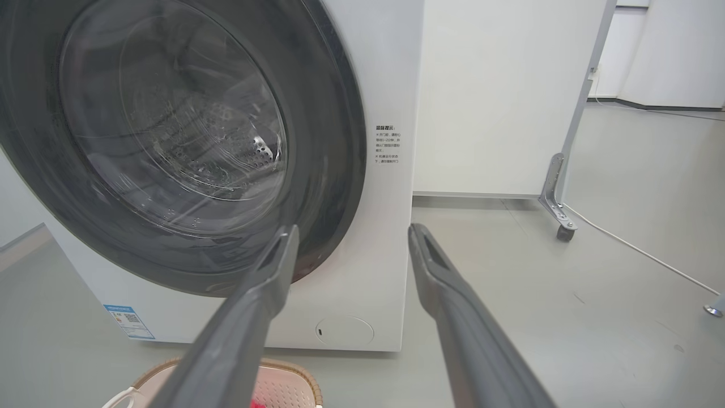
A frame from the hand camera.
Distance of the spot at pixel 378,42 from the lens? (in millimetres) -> It's about 296 mm away.
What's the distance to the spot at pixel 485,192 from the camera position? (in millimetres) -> Its depth is about 1009 mm.
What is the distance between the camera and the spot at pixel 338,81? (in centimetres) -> Around 29.5 cm.
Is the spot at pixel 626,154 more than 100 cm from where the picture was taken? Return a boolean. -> True
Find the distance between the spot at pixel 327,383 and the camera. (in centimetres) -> I'd estimate 54.7 cm.
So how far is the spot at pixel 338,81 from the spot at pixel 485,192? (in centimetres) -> Just about 85.6 cm.
